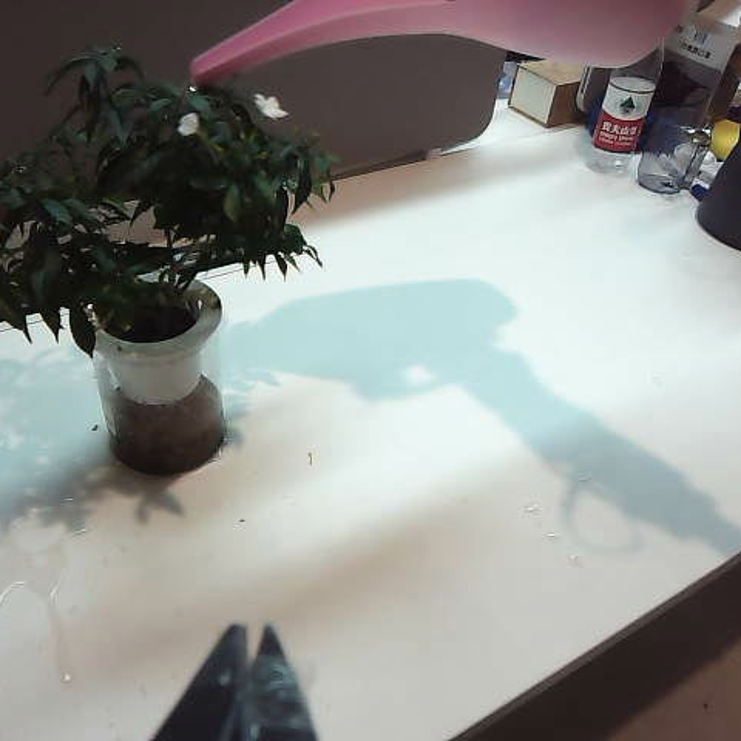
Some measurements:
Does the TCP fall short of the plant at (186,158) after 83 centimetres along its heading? No.
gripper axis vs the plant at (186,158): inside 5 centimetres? No.
